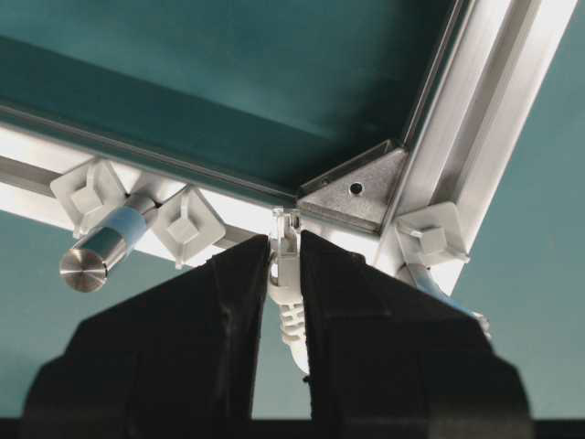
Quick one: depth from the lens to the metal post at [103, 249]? The camera is 15.1 centimetres from the metal post at [103, 249].
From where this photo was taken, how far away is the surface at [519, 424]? I'd estimate 6.9 centimetres.
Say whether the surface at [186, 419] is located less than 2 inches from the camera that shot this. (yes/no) no
